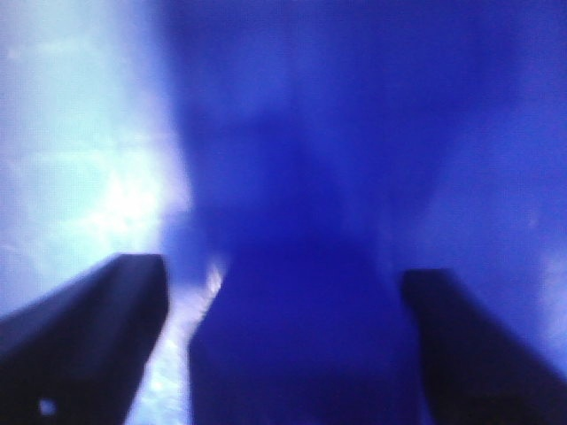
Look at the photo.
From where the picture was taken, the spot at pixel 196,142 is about 0.139 m away.
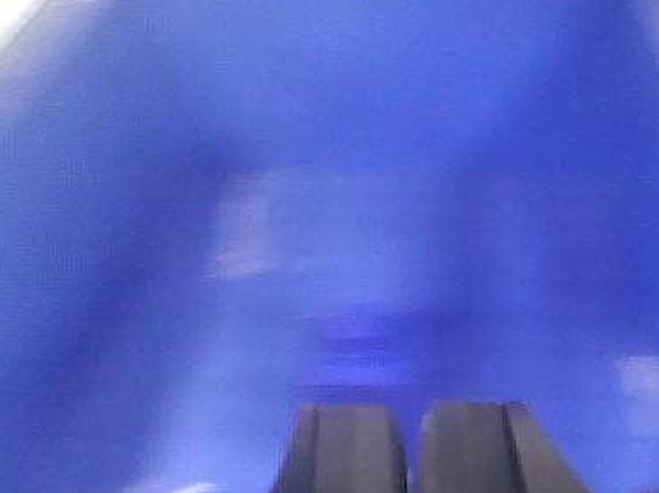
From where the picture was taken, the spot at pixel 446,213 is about 0.603 m away.
